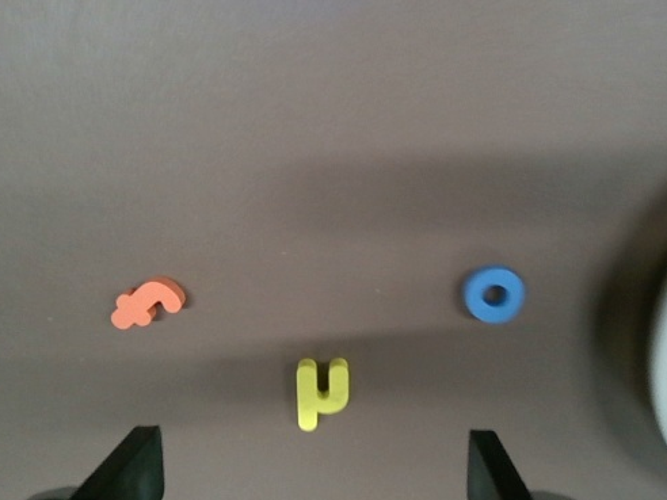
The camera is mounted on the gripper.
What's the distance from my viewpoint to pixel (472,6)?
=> I'd say 19.9 centimeters.
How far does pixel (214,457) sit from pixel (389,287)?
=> Around 12.0 centimeters.
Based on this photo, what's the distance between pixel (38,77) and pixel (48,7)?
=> I get 2.6 centimeters.
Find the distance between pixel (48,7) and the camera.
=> Pixel (48,7) sits about 20.1 centimeters away.
